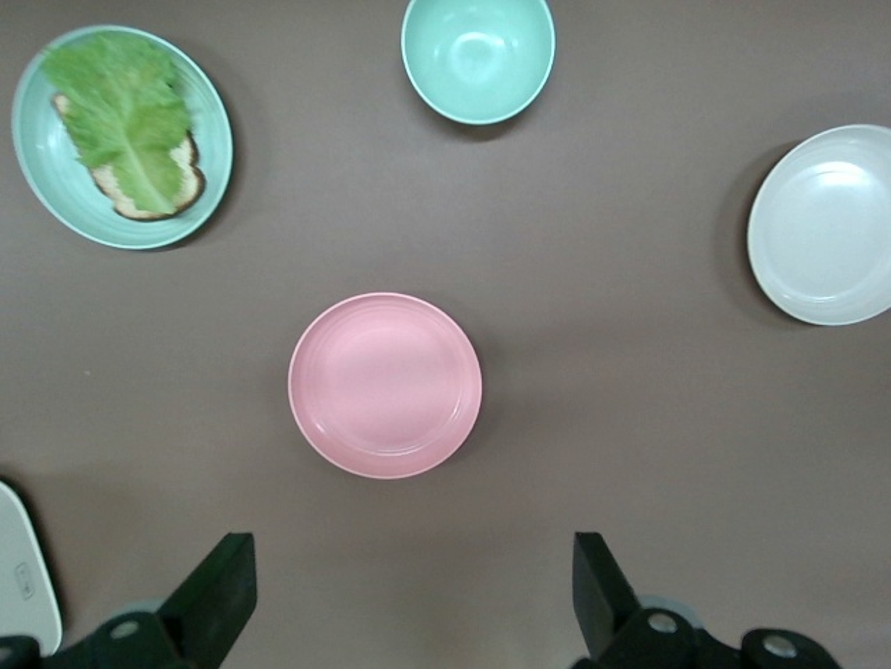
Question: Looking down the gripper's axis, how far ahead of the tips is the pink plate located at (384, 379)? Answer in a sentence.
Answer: The remaining forward travel before the fingers are even with the pink plate located at (384, 379) is 41.0 cm.

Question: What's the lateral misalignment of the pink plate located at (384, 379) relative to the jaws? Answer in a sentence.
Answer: Taken left-right from the claw, the pink plate located at (384, 379) is located 5.9 cm left.

